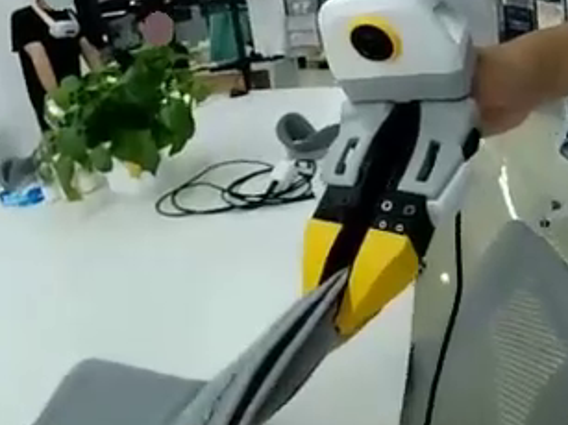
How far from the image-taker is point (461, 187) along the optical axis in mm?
175

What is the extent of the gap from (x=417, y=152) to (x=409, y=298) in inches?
11.24

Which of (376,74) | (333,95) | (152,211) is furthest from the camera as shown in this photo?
(333,95)

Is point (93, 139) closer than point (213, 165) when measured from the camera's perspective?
Yes

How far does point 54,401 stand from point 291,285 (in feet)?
1.01

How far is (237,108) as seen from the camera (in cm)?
145.8

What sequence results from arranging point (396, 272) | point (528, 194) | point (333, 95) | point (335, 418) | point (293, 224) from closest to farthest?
point (396, 272) → point (335, 418) → point (293, 224) → point (333, 95) → point (528, 194)

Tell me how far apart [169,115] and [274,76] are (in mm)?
2573

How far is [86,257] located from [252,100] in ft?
3.80

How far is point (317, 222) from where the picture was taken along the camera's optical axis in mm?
204

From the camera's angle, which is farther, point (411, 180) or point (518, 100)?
point (518, 100)

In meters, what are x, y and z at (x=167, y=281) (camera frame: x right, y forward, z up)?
(-0.155, 0.502, -0.092)

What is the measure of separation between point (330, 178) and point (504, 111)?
0.13m

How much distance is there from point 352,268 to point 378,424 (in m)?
0.20

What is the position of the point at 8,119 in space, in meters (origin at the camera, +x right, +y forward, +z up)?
(-2.214, 2.591, 0.858)

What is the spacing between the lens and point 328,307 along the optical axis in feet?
0.54

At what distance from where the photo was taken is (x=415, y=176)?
0.19 metres

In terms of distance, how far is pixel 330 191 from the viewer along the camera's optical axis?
0.21 metres

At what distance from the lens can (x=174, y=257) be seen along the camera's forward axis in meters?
0.56

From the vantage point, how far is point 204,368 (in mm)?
364

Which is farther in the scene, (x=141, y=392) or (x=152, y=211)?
(x=152, y=211)

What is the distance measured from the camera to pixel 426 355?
347 mm

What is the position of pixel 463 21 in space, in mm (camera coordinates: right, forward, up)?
(99, 177, 104)
